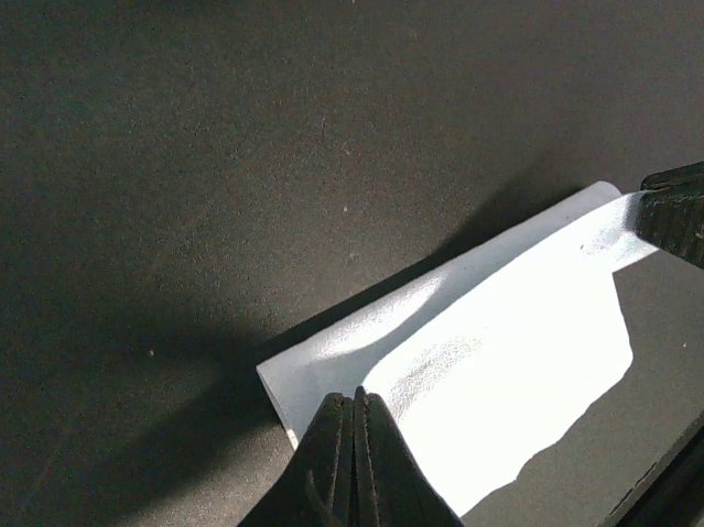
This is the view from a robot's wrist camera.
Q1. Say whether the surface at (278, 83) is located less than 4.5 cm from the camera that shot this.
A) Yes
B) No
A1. B) No

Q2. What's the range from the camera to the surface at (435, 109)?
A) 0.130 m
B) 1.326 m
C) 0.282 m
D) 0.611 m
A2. A) 0.130 m

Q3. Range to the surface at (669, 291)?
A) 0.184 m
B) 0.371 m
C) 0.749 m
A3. A) 0.184 m

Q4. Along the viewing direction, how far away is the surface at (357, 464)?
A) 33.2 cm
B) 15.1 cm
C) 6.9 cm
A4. C) 6.9 cm

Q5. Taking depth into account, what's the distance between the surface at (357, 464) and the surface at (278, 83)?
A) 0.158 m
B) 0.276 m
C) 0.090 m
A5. C) 0.090 m

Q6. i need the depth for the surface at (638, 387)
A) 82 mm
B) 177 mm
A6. B) 177 mm

